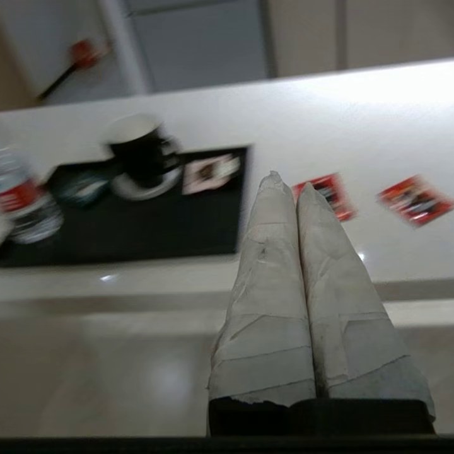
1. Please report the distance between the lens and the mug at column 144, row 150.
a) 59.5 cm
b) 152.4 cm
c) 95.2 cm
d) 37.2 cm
a
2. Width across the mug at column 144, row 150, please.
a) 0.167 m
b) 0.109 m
b
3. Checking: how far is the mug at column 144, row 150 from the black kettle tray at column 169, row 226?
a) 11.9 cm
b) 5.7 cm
a
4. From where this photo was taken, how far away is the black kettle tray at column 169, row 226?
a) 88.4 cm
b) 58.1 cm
b
